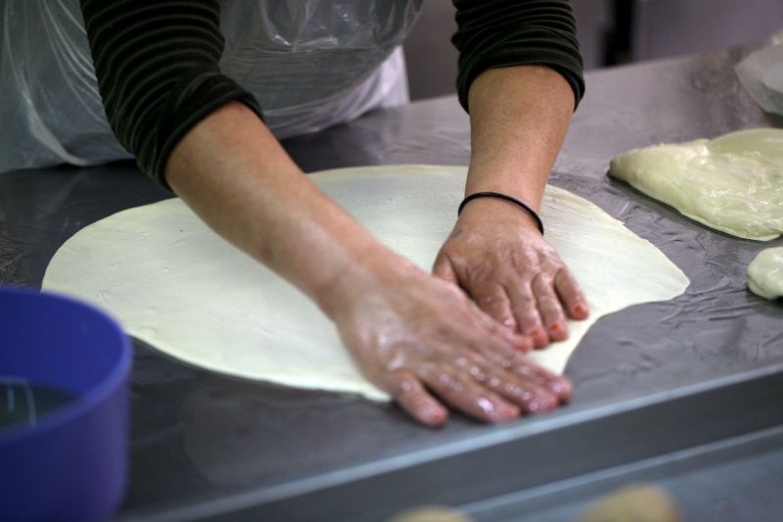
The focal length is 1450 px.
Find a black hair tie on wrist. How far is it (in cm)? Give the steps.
Pixel: (502, 198)
Endpoints: (468, 196), (543, 223)
Size in pixels = √((543 - 468)² + (223 - 196)²) = 80 px
Actual size ≈ 6.7 cm
Distance = focal length · actual size / size in pixels = 1450 · 6.7 / 80 = 121.4 cm
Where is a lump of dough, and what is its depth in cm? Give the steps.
Pixel: (277, 317)
Endpoints: (47, 288), (678, 268)
Size in pixels = √((678 - 47)² + (288 - 268)²) = 631 px
Actual size ≈ 53.1 cm
Distance = focal length · actual size / size in pixels = 1450 · 53.1 / 631 = 122.0 cm
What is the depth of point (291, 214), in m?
1.057
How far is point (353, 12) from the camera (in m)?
1.414
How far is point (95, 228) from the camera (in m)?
1.337
